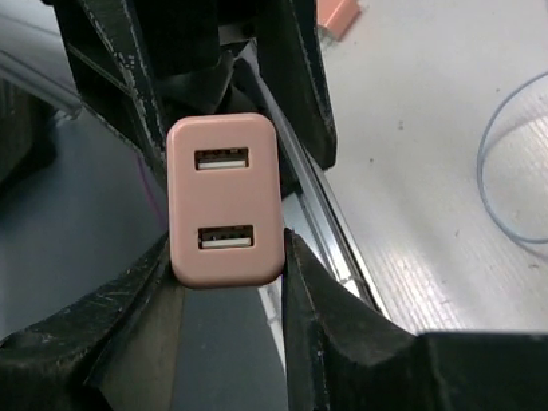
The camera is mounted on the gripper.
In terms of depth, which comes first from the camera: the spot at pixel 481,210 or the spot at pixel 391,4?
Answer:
spot at pixel 481,210
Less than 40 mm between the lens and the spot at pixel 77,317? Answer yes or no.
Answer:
no
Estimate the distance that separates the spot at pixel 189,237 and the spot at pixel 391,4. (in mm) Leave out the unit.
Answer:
485
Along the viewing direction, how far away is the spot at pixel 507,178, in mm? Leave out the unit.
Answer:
408
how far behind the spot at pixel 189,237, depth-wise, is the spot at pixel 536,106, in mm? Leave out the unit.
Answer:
297
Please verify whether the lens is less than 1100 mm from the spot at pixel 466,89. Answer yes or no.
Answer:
yes
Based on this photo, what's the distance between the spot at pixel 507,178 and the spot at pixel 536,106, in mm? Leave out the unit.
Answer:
63
